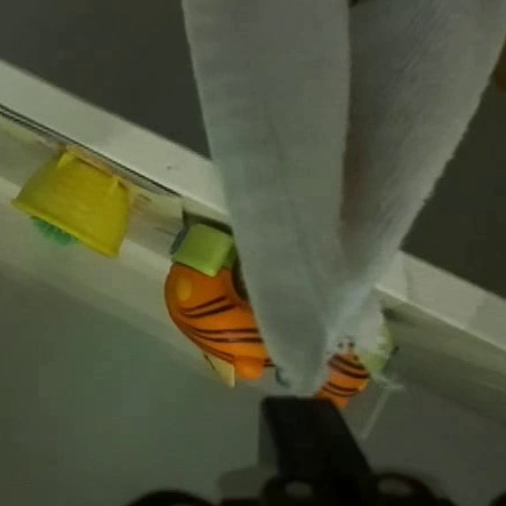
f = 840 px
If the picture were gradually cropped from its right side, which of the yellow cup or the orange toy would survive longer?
The yellow cup.
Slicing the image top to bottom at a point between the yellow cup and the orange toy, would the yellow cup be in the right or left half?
Left.
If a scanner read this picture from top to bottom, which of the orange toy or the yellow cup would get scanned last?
The orange toy.
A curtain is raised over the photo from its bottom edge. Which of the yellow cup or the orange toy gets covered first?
The orange toy.
